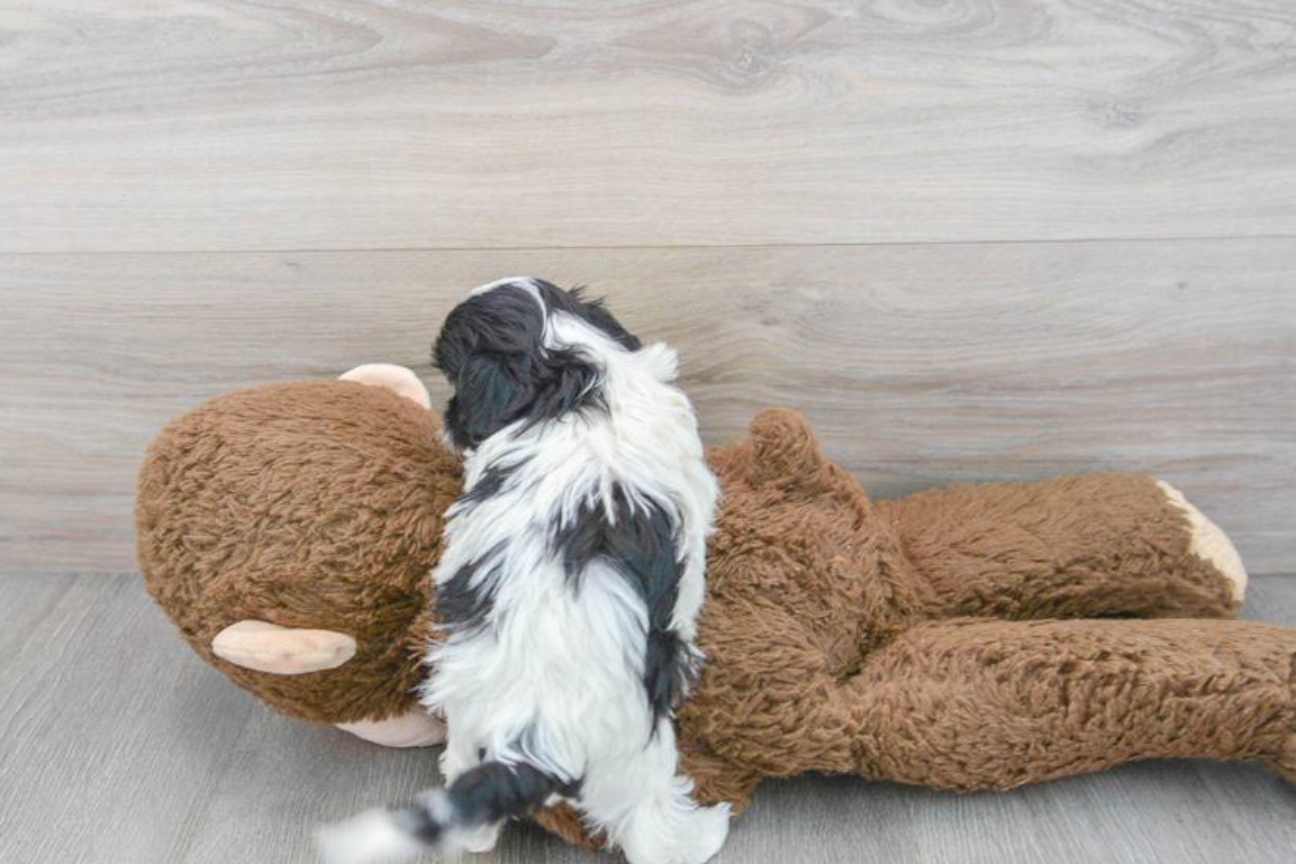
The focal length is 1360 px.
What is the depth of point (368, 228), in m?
0.925
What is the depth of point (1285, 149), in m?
0.874
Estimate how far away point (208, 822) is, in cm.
84.6
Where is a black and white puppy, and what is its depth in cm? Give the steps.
Pixel: (563, 586)
Opposite edges: (549, 802), (572, 291)
Span in pixels = sqrt((572 - 549)^2 + (802 - 291)^2) = 512 px
Actual span: about 27.0 cm
Distance = focal length * actual span / span in pixels = 1360 * 27.0 / 512 = 71.7 cm
